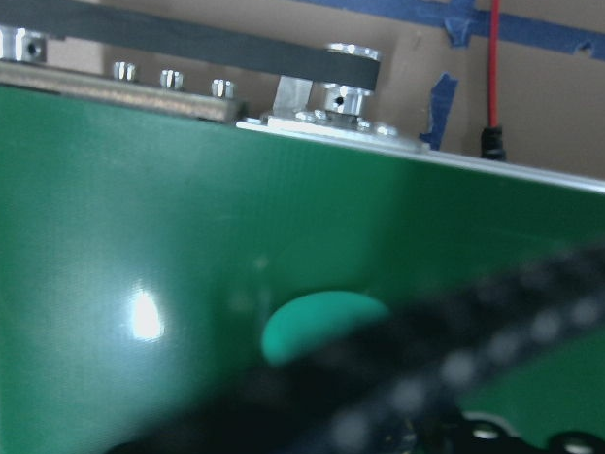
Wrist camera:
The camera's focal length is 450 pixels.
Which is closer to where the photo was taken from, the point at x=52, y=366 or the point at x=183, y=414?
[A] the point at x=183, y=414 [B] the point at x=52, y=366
[A] the point at x=183, y=414
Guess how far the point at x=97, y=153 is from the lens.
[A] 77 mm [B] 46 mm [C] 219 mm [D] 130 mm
[D] 130 mm
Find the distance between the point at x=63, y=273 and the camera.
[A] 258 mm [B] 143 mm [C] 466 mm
[B] 143 mm
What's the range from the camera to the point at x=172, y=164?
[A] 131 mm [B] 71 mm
[A] 131 mm
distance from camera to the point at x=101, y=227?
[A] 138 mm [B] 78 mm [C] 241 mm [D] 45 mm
[A] 138 mm
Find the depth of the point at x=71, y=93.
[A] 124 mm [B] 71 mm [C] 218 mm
[A] 124 mm
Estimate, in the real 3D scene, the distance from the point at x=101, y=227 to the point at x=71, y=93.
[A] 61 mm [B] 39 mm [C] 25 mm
[B] 39 mm
